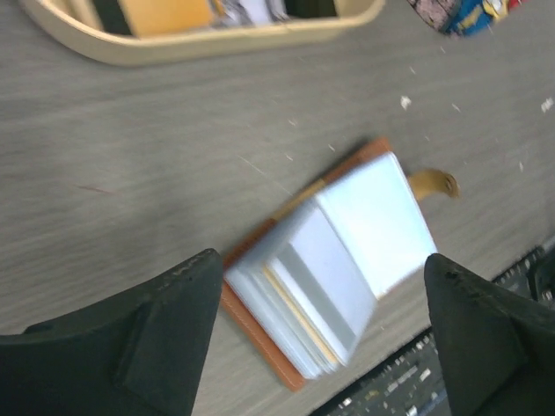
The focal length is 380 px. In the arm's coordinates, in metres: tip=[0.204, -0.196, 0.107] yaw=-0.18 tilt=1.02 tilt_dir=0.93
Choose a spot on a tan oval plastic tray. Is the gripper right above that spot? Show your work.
Tan oval plastic tray: at (117, 50)
Where the gripper would land: (232, 243)
Offset right in the picture ≈ -0.065 m
Offset up in the picture ≈ 0.087 m
Picture right, in the arm's axes = (cos(yaw), sin(yaw)) = (cos(-0.18), sin(-0.18)) = (0.984, -0.179)
Picture up, in the arm's axes = (-sin(yaw), cos(yaw)) = (0.179, 0.984)
Move = offset right * picture right + offset up * picture up = -0.065 * (0.984, -0.179) + 0.087 * (0.179, 0.984) = (-0.048, 0.097) m
New position = tip + move = (0.204, -0.196) + (-0.048, 0.097) = (0.156, -0.099) m
Length of the move = sqrt((-0.048)^2 + 0.097^2) = 0.108 m
Lined up (within 0.02 m)? 0.108 >= 0.02, so no
